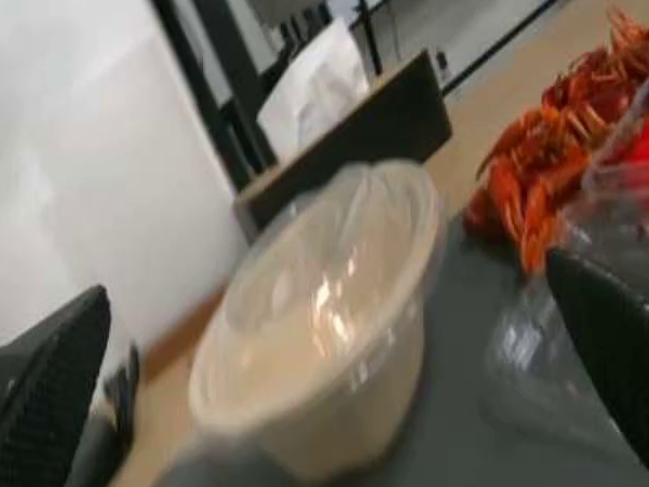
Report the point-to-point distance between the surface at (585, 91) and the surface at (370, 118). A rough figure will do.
About 8 inches apart.
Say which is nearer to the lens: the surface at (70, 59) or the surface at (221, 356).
The surface at (221, 356), by the look of it.
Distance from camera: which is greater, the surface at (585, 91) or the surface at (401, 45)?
The surface at (401, 45) sits farther back.
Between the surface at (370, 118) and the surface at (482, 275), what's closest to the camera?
It's the surface at (482, 275).
